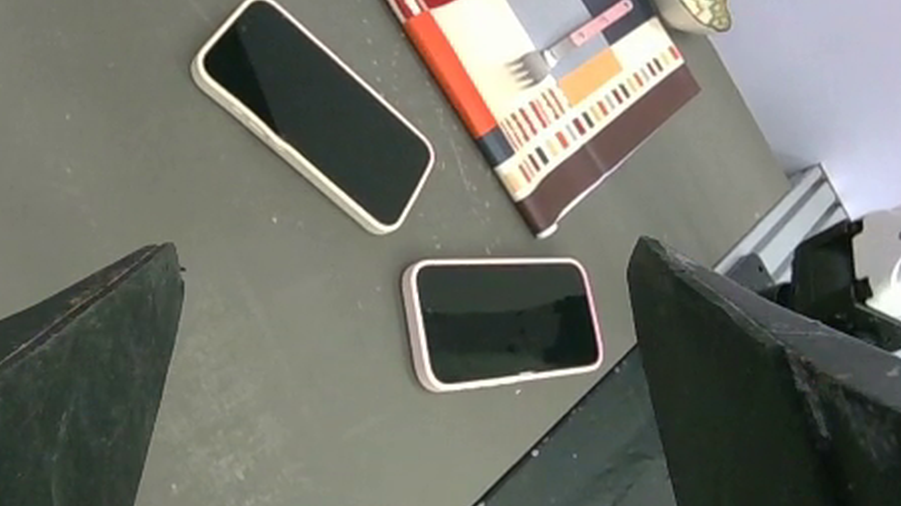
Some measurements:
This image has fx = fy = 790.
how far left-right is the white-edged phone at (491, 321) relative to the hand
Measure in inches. 2.2in to the right
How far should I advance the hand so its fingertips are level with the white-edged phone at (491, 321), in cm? 15.3cm
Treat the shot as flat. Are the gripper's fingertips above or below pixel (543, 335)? above
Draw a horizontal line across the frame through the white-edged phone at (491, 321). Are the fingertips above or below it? above
